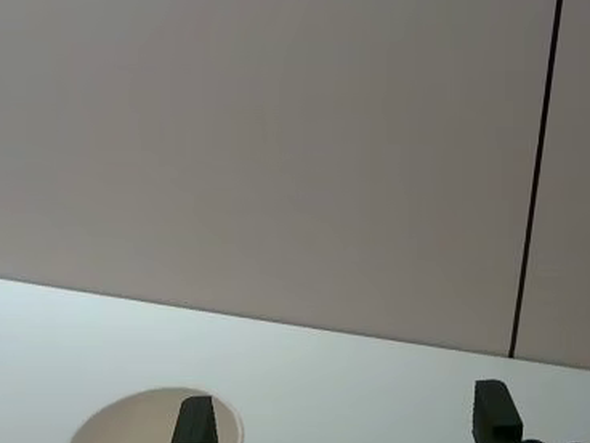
From the lens, point x=201, y=85 is about 55.5 cm away.
From the lens, point x=34, y=8 is about 57.4 cm away.
From the lens, point x=545, y=292 is about 52.4 cm away.
From the lens, point x=584, y=438 is about 47.6 cm away.
From the lens, point x=26, y=31 is about 58.5 cm away.
From the lens, point x=363, y=272 is about 57.7 cm away.
